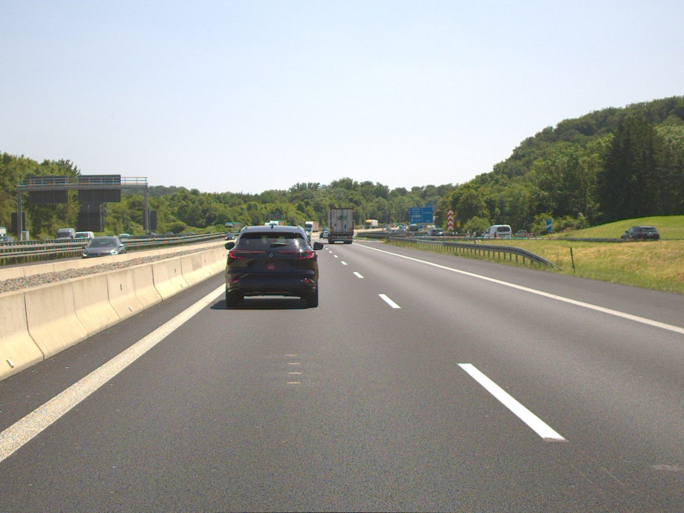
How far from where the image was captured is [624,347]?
61.8 feet

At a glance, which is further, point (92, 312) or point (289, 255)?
point (289, 255)

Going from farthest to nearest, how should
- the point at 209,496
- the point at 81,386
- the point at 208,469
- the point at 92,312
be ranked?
1. the point at 92,312
2. the point at 81,386
3. the point at 208,469
4. the point at 209,496

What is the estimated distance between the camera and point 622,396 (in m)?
13.6

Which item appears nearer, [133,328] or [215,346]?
[215,346]

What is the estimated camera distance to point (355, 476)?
9056 millimetres

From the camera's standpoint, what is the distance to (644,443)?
10.3m

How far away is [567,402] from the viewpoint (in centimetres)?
1304

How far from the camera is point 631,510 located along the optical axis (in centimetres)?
800

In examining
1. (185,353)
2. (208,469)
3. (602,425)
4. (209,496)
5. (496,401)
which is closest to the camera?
(209,496)

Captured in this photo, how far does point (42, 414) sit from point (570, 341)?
9.52 meters

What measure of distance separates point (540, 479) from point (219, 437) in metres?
2.61

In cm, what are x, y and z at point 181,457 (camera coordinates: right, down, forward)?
(-108, 134, 984)

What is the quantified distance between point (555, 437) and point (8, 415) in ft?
14.5

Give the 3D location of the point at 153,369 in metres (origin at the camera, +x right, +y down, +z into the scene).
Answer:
(-2.03, 1.21, 15.77)

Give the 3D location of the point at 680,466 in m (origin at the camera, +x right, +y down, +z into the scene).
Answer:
(2.20, 1.35, 9.55)

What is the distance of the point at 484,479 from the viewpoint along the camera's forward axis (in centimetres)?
887

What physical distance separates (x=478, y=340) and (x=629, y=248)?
4770 cm

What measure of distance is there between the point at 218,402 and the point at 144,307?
1301 centimetres

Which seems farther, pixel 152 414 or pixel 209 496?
pixel 152 414

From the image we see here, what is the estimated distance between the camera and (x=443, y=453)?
999cm

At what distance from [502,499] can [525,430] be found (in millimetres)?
2949

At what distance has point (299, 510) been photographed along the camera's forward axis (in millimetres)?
7948
